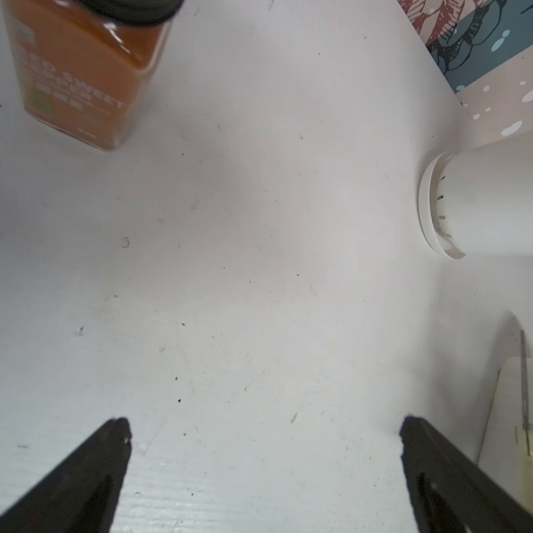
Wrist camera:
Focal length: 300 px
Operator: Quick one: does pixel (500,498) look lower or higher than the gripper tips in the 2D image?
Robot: Lower.
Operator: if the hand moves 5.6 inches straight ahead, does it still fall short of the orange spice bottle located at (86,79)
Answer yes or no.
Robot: No.
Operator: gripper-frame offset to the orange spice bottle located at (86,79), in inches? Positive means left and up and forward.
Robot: (2.5, 3.7, 2.3)
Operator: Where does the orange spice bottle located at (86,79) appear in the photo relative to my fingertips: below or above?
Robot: Above.
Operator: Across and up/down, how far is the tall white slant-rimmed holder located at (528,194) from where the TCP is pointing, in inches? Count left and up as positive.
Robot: (-9.0, 0.7)
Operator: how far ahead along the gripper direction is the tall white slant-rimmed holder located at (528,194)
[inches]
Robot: 7.7
